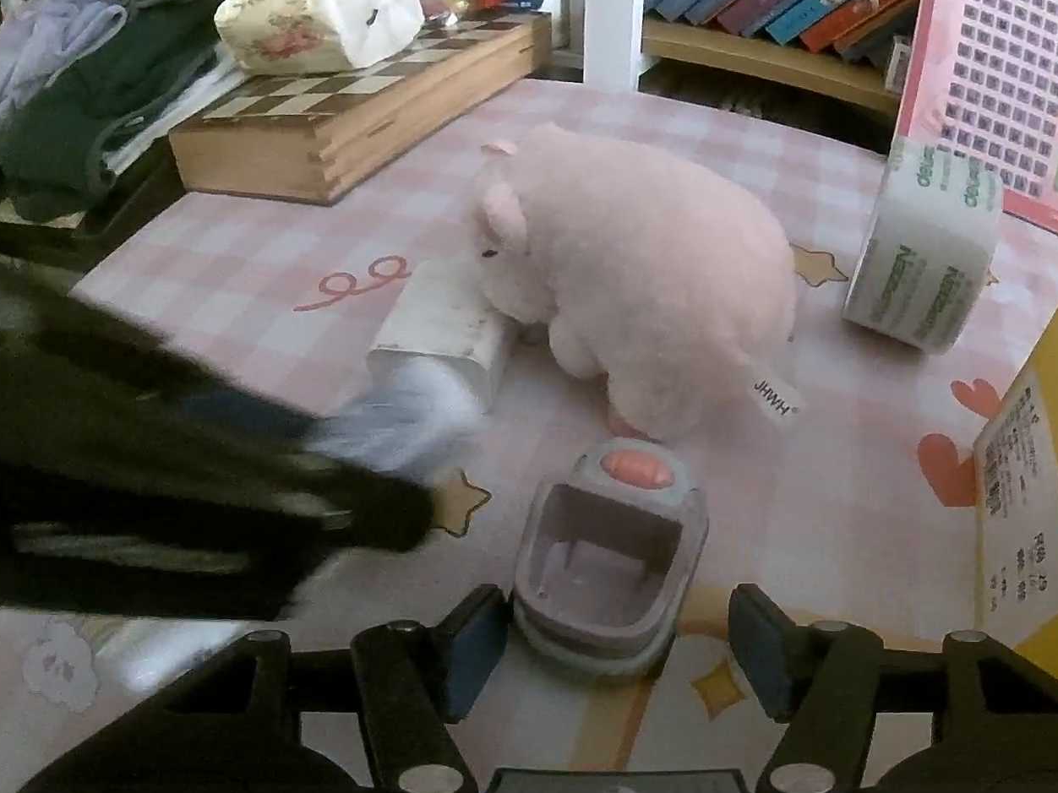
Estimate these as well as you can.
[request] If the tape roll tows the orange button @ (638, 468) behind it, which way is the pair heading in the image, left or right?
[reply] right
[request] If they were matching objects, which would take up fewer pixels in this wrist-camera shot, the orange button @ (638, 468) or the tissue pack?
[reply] the tissue pack
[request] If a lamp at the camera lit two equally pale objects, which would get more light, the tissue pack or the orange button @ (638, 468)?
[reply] the orange button
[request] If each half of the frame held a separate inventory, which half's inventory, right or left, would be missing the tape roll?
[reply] left
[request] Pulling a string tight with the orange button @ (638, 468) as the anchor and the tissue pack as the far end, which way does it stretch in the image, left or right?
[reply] left
